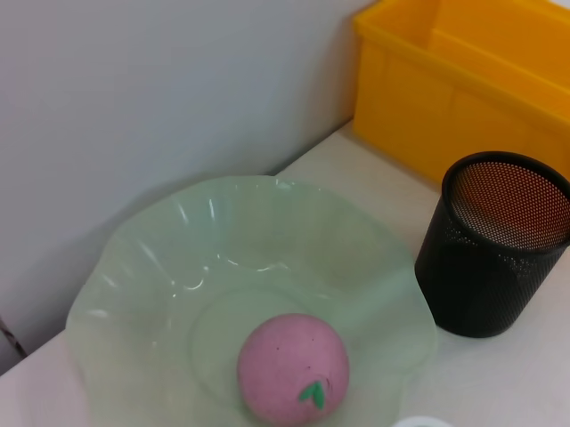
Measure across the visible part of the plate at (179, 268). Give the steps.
Real size ≈ 21.9 cm
Edge pixels: (75, 301), (424, 301)
Apparent size = 424 - 75 = 349 px
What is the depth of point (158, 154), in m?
0.376
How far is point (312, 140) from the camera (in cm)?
51.4
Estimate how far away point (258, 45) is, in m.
0.381
